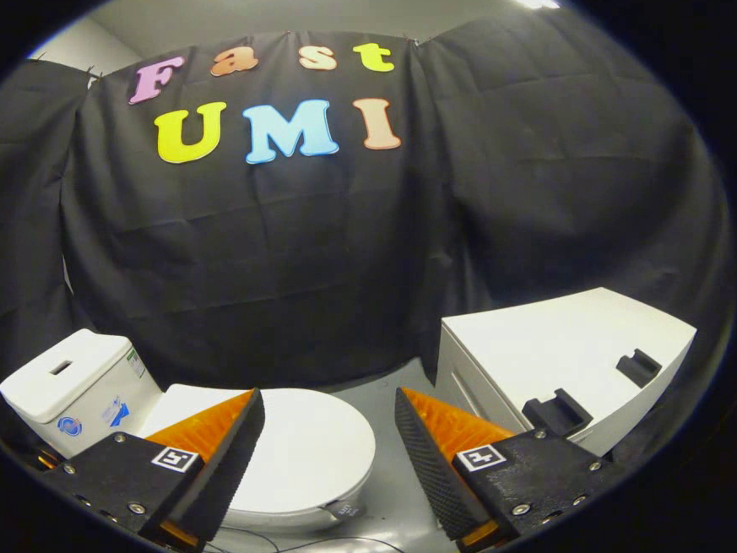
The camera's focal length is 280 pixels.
### Give me the depth of the spot at pixel (x=433, y=135). Tell me briefly.
That's 1016 millimetres.

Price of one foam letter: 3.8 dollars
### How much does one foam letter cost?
3.8 dollars

### Straight-line distance, the spot at pixel (x=433, y=135) to the white box-shaped cabinet at (x=565, y=359)? Tell me briefly.
I'd say 1082 millimetres.

### What is the depth value of the white box-shaped cabinet at (x=565, y=359)? Tell me briefly.
About 302 millimetres from the camera.

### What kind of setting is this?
It is an indoor space with a grey floor, closed off by black curtains.

### Compute the norm of the vector from the spot at pixel (x=404, y=307) to the spot at pixel (x=136, y=121). Tell me briefly.
I get 1586 millimetres.

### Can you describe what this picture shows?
A wide-angle view past two black-and-orange gripper fingers shows a white toilet and a white cabinet in front of black curtains decorated with colorful letters.

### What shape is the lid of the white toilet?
Rounded, like an oval

